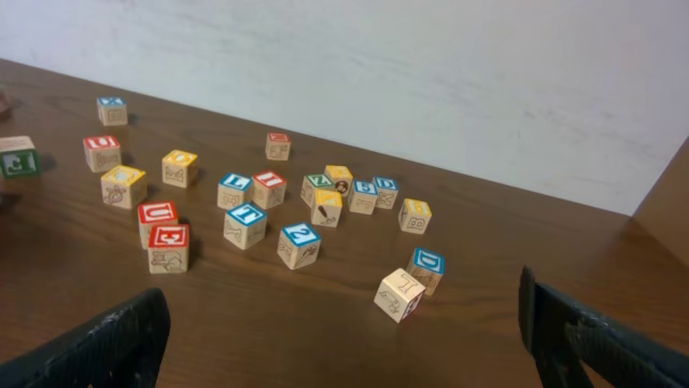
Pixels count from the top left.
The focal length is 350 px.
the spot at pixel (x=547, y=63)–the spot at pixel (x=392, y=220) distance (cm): 35.8
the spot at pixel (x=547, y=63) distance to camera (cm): 53.8
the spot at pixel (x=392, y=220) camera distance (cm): 44.9
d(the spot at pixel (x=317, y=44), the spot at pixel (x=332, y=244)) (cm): 33.1
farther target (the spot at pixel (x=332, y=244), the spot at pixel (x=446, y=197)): spot at pixel (x=446, y=197)
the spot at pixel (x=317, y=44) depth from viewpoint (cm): 54.5
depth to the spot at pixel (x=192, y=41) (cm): 55.5
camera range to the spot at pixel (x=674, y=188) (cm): 59.2
